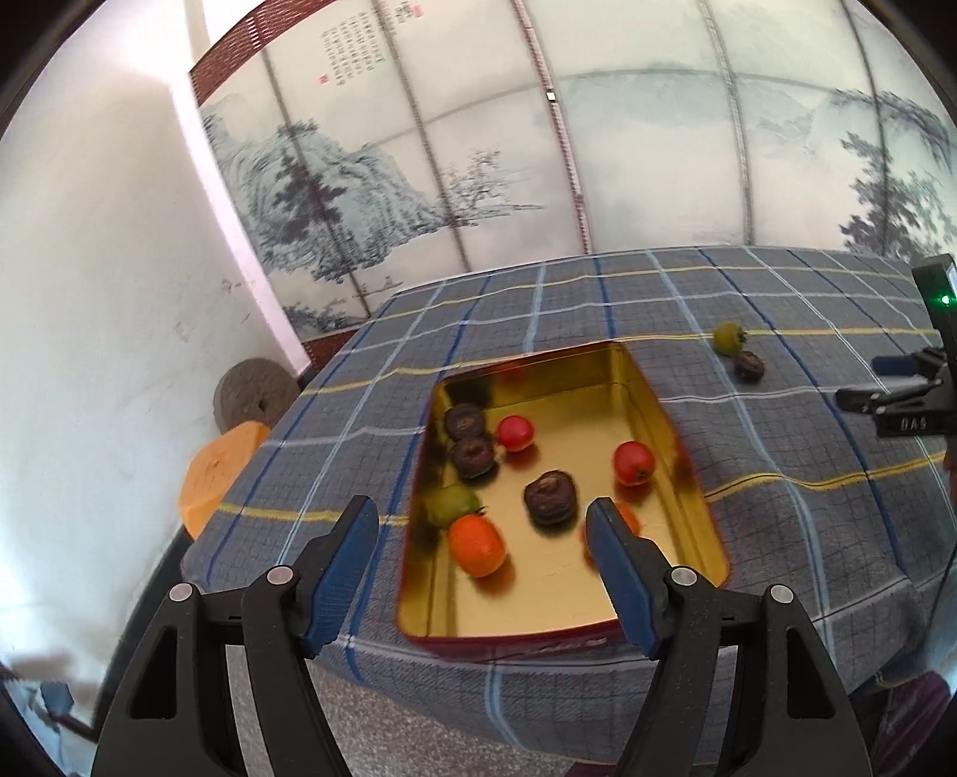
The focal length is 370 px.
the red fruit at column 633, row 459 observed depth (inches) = 9.3
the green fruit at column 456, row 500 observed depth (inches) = 9.7
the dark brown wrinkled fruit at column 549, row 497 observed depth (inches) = 9.3
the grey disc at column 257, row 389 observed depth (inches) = 57.6
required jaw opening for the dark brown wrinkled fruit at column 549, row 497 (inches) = 1.4
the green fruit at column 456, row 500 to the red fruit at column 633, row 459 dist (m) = 0.125
